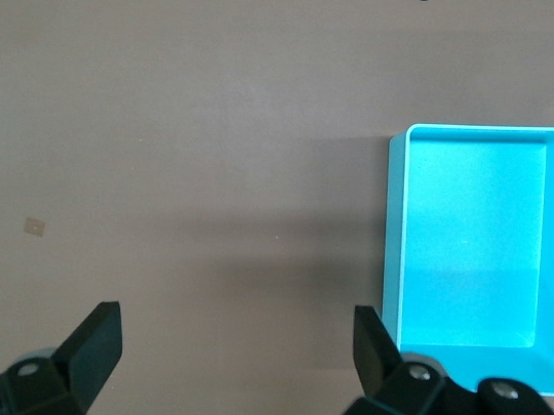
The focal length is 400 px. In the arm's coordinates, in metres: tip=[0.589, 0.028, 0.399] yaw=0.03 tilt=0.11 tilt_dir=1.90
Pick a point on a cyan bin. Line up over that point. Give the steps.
Cyan bin: at (395, 232)
Going straight down, the gripper lands at: (266, 209)
Error right in the picture ≈ 0.162 m
Error up in the picture ≈ -0.024 m
Picture right, in the arm's axes = (cos(yaw), sin(yaw)) = (cos(0.03), sin(0.03)) = (1.000, 0.030)
Picture up, in the arm's axes = (-sin(yaw), cos(yaw)) = (-0.030, 1.000)
Move = error right × picture right + error up × picture up = 0.162 × (1.000, 0.030) + (-0.024) × (-0.030, 1.000) = (0.163, -0.019) m
Target = tip + move = (0.589, 0.028) + (0.163, -0.019) = (0.752, 0.009) m
Length of the move = √(0.163² + (-0.019)²) = 0.164 m
Lined up before the move (within 0.02 m)? 0.164 ≥ 0.02, so no
